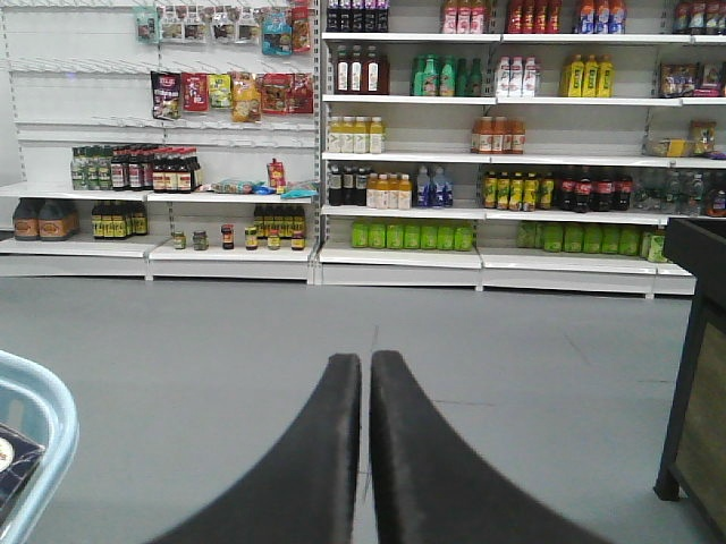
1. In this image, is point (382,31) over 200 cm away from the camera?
yes
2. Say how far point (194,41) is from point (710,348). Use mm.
2827 mm
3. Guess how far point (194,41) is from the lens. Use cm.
307.9 cm
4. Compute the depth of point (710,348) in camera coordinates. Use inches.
49.9 in
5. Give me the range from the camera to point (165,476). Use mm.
1542 mm
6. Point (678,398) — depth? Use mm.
1408 mm
